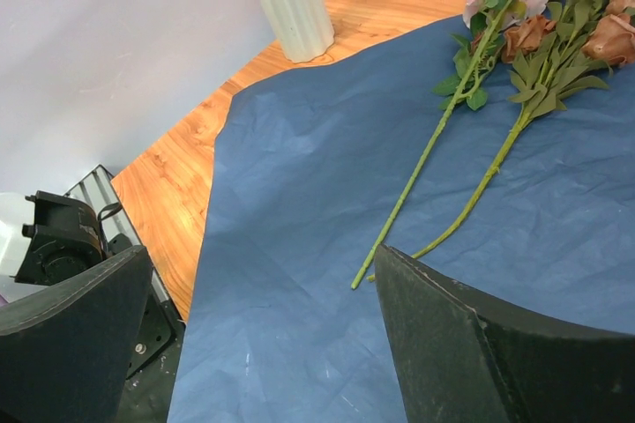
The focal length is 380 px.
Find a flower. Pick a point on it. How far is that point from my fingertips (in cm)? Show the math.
Where the fingertips would meet: at (248, 255), depth ≈ 14.9 cm
Flower: at (525, 35), depth ≈ 36.6 cm
Forward = object depth - fingertip depth = 36.6 - 14.9 = 21.7 cm
Right of the fingertips ≈ 26.2 cm
Down from the fingertips ≈ -18.8 cm
Total distance = sqrt(forward^2 + right^2 + down^2) = sqrt(21.7^2 + 26.2^2 + (-18.8)^2) = 38.9 cm
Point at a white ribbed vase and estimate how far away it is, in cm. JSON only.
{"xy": [296, 17], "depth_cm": 51.9}
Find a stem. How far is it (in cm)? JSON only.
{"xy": [491, 30], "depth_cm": 39.9}
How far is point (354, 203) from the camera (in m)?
0.387
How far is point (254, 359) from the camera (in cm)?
33.1
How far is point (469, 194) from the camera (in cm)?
33.8
